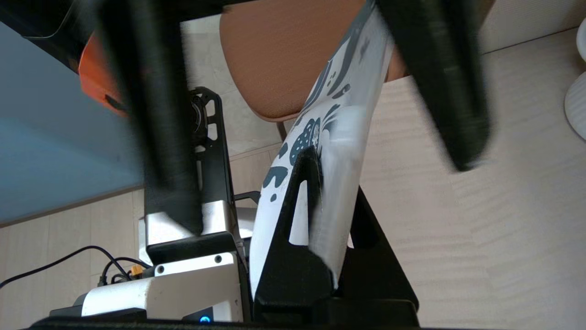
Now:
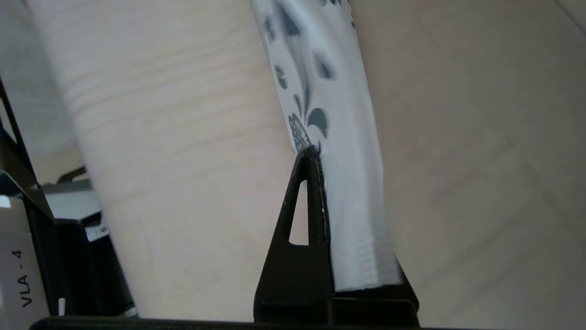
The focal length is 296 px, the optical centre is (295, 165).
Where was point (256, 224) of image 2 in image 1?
out of view
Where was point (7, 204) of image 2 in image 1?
[231, 260]
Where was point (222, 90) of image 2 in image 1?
[470, 283]
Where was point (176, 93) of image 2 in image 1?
[431, 274]
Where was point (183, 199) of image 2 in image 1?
out of view
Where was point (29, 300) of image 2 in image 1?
out of view
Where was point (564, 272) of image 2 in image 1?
out of view
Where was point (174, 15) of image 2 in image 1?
[431, 203]
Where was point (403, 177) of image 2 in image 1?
out of view
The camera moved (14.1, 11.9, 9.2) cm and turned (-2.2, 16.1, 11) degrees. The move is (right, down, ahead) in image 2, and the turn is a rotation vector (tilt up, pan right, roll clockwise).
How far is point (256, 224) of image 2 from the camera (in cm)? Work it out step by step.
Match in image 1: out of view, so can't triangulate
Depth ≈ 16.9 cm
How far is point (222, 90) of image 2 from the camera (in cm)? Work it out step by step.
Match in image 1: (470, 283)
Lens distortion: small
Without the rotation = (470, 283) rotated by (2.2, -16.1, -11) degrees = (386, 234)
Disparity in x = 386 - 222 = 164 px
Pixels from centre = 386 - 295 = 91 px
Depth = (focal length * move right - pixels from centre * move ahead) / disparity = (296 * 14.1 - 91 * 9.2) / 164 = (4173.6 - 837.2) / 164 = 3336.4 / 164 = 20.3 cm
